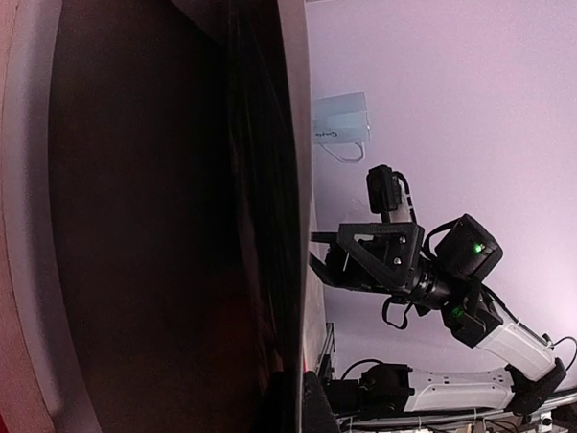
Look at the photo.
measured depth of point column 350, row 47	0.65 m.
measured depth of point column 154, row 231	0.15 m.
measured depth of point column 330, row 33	0.66 m.
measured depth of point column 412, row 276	0.36 m.
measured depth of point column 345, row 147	0.56 m.
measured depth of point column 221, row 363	0.20 m.
